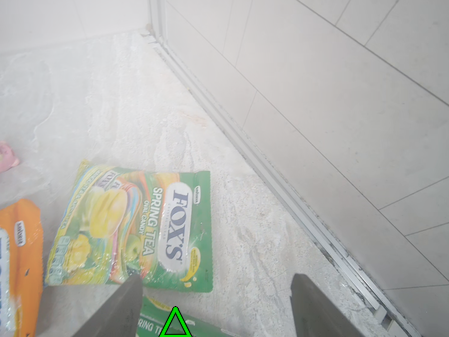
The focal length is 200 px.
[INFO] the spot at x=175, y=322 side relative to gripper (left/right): Left
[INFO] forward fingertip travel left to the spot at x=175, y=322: 2 inches
